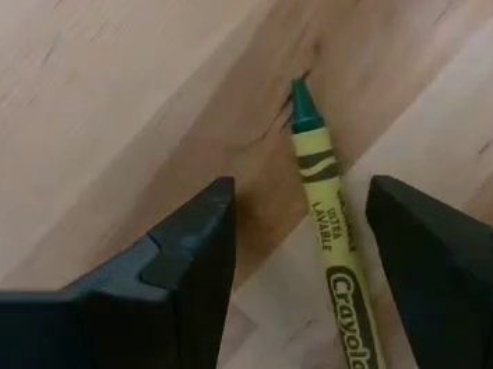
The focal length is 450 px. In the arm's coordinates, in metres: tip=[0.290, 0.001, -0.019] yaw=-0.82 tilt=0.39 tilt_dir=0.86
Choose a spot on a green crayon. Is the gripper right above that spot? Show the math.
Green crayon: at (326, 221)
Where the gripper would land: (311, 199)
Error right in the picture ≈ 0.002 m
Error up in the picture ≈ -0.003 m
Picture right, in the arm's axes = (cos(yaw), sin(yaw)) = (cos(-0.82), sin(-0.82)) = (0.682, -0.731)
Picture up, in the arm's axes = (-sin(yaw), cos(yaw)) = (0.731, 0.682)
Move = error right * picture right + error up * picture up = 0.002 * (0.682, -0.731) + (-0.003) * (0.731, 0.682) = (-0.001, -0.004) m
Goal = tip + move = (0.290, 0.001) + (-0.001, -0.004) = (0.289, -0.003) m
Length of the move = sqrt((-0.001)^2 + (-0.004)^2) = 0.004 m
Lined up (within 0.02 m)? 0.004 < 0.02, so yes
